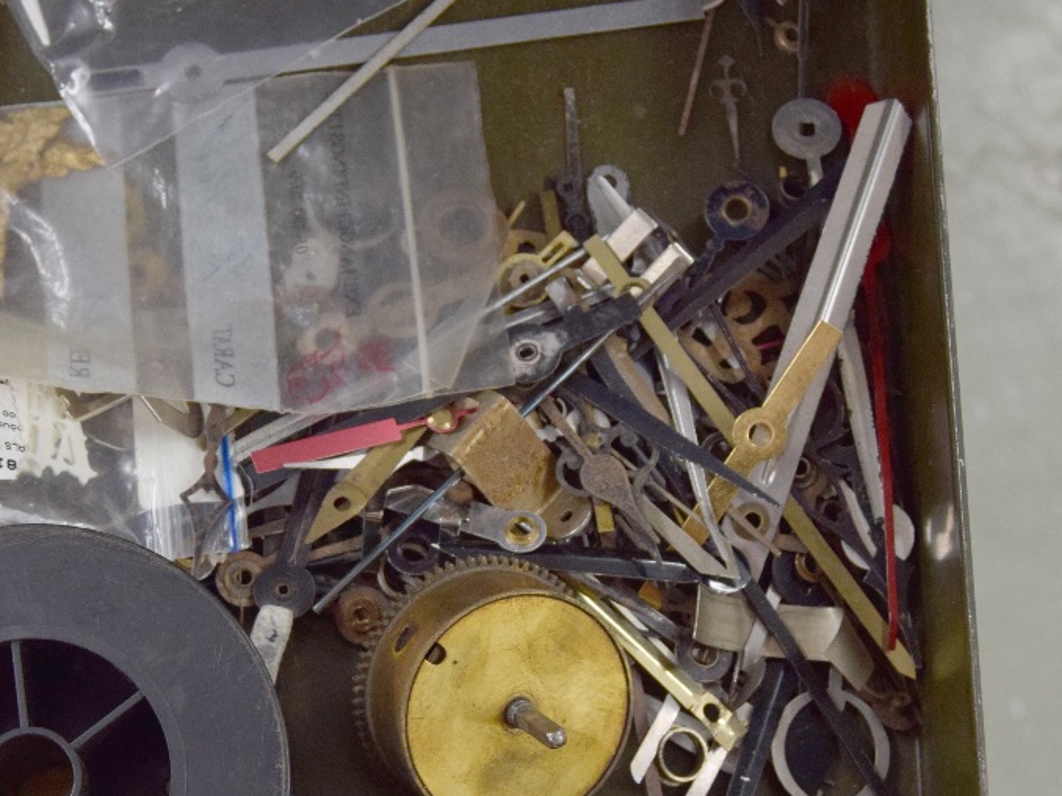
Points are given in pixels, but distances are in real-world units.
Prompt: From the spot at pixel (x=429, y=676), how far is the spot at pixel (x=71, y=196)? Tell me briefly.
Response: Roughly 0.114 m in a straight line.

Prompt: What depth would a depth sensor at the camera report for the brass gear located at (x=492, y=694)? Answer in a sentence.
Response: I'd estimate 0.453 m.

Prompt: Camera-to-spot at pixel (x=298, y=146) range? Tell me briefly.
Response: Around 0.494 m.

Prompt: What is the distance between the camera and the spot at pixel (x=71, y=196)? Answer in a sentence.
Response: It's roughly 0.489 m from the lens.

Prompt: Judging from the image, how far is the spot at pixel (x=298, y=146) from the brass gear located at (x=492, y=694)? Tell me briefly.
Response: Just about 0.112 m.

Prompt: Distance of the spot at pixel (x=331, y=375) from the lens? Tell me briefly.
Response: Somewhere near 0.483 m.

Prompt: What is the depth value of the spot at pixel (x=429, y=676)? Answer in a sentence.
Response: It's about 0.451 m away.

